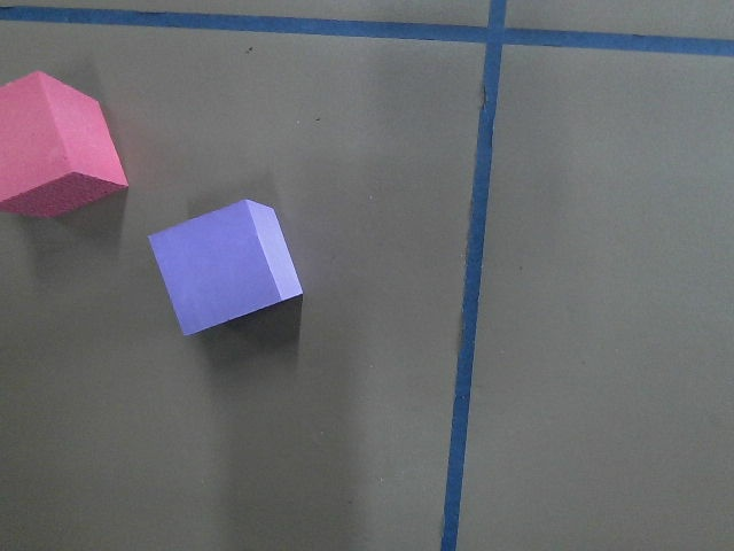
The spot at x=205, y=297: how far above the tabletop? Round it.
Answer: 6 cm
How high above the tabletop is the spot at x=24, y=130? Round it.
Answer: 6 cm
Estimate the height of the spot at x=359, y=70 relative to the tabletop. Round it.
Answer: 0 cm
